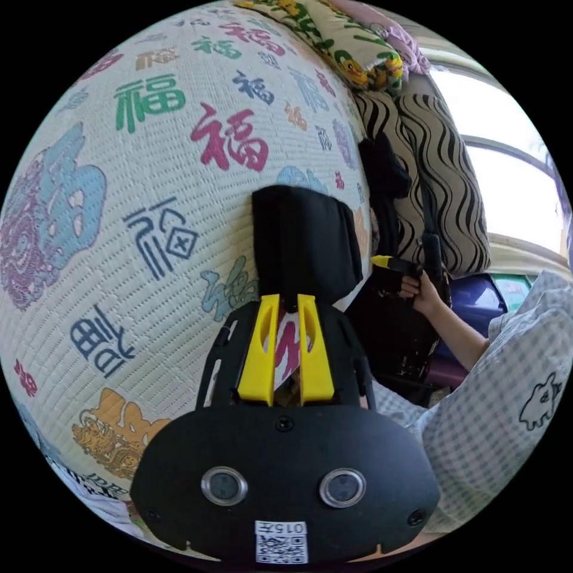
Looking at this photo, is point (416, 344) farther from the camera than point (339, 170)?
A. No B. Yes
B. Yes
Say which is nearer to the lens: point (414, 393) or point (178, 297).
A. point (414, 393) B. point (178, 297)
B. point (178, 297)
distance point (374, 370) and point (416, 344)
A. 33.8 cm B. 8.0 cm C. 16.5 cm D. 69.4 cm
A. 33.8 cm
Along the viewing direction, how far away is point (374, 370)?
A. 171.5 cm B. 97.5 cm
B. 97.5 cm
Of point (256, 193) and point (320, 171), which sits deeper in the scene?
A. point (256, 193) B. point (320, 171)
B. point (320, 171)
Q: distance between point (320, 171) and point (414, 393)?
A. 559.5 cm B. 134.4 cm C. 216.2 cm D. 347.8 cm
B. 134.4 cm
